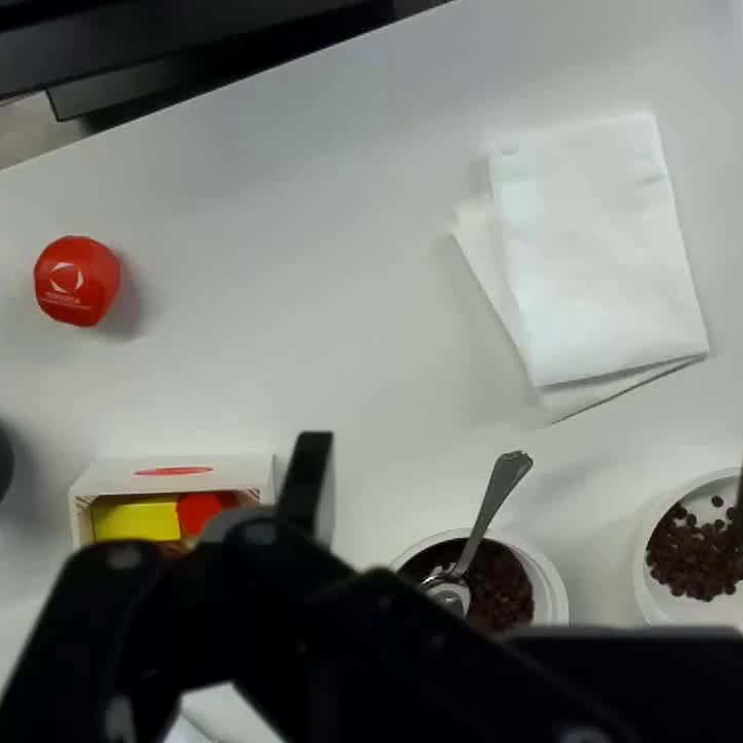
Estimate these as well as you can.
| distance camera to the white napkin | 0.545 m |
| the white napkin breadth | 0.151 m |
